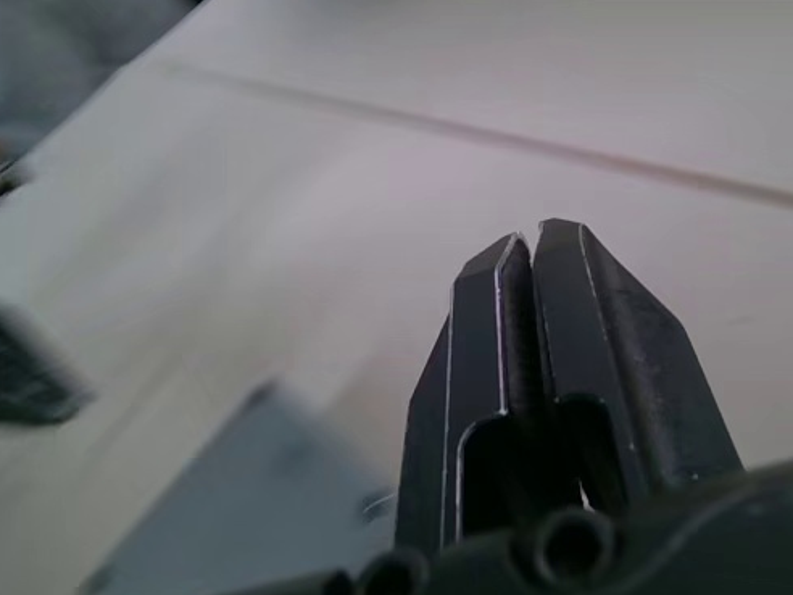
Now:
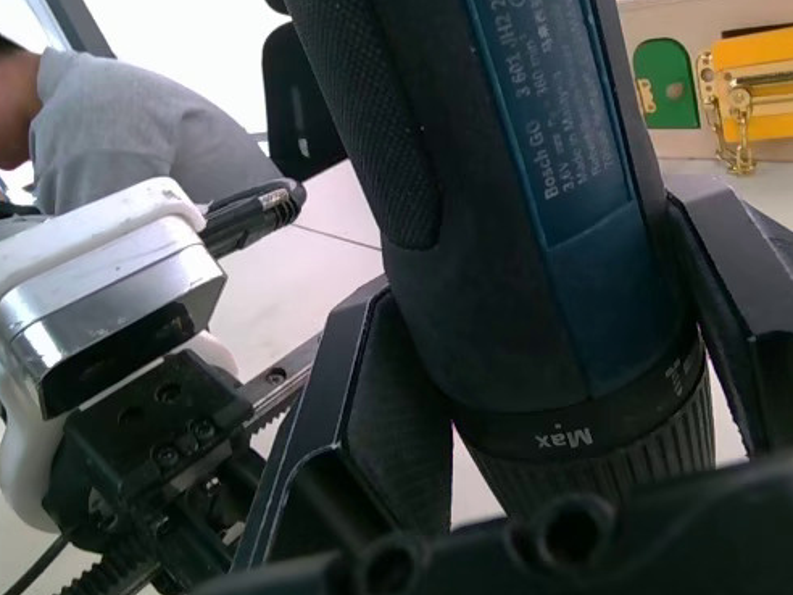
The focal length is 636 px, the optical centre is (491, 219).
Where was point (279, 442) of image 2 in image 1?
on the gripper
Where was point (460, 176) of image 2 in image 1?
moved
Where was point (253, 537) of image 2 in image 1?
on the gripper
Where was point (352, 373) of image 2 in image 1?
on the gripper
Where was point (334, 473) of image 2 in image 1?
on the gripper
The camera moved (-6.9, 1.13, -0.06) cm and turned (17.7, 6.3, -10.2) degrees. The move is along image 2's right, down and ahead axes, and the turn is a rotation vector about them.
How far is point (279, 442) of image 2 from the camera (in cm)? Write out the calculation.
In image 1: it moves with the camera, so can't triangulate
Depth by eye ≈ 6.6 cm
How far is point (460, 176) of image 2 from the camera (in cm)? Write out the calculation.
In image 1: it moved, so can't triangulate
Depth by eye ≈ 6.3 cm
